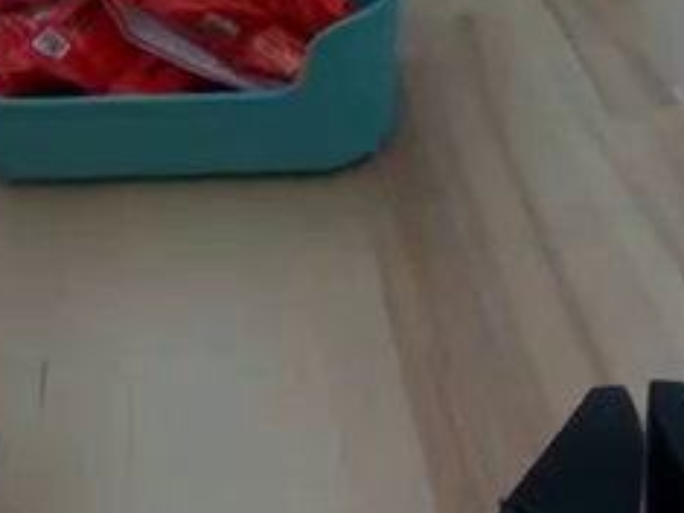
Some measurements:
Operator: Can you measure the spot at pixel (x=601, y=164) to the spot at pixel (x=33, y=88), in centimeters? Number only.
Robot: 17.5
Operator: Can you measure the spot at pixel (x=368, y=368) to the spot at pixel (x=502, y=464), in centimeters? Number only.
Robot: 4.7
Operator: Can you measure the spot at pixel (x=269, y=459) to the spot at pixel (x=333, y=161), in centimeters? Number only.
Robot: 10.6
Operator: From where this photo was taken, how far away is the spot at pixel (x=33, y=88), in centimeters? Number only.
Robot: 30.4
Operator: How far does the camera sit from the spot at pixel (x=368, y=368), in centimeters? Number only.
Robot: 25.3
